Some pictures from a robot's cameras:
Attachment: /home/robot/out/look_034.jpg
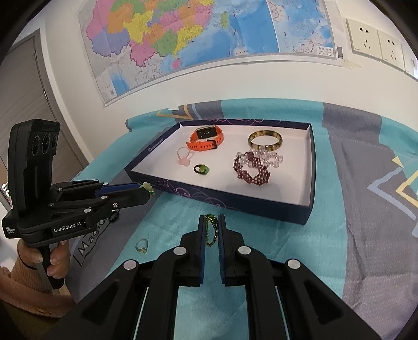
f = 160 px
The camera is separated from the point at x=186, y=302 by 116 mm.
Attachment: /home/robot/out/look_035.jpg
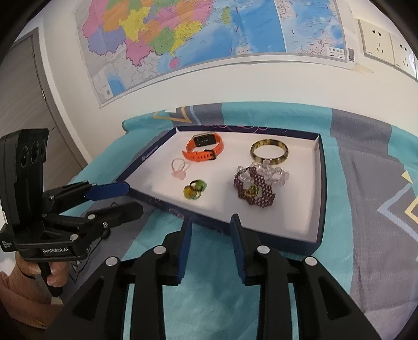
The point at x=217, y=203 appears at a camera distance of 196 mm.
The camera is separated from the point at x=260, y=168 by 199 mm.
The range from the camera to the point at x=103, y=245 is 184 mm.
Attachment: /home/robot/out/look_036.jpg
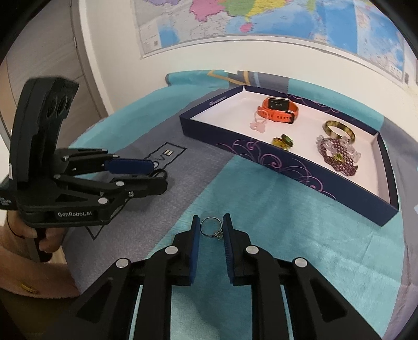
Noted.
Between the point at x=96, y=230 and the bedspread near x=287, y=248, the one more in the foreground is the bedspread near x=287, y=248.
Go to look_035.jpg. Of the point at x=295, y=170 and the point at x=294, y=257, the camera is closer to the point at x=294, y=257.
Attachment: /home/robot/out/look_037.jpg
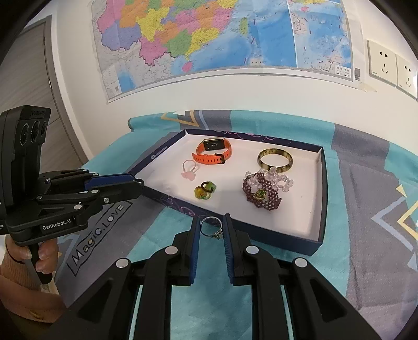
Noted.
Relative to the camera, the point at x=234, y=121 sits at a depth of 372 mm.
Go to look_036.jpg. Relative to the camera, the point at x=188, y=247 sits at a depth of 82 mm.
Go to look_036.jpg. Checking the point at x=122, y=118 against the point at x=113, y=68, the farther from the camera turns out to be the point at x=113, y=68.
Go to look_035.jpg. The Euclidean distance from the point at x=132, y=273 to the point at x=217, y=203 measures 142 mm.
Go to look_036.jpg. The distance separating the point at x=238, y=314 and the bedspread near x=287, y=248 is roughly 63 mm.
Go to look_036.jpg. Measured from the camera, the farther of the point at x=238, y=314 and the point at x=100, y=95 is the point at x=100, y=95.
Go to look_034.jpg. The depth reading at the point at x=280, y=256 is 128 mm.
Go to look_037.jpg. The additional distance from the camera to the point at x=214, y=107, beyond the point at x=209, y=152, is 86 mm.
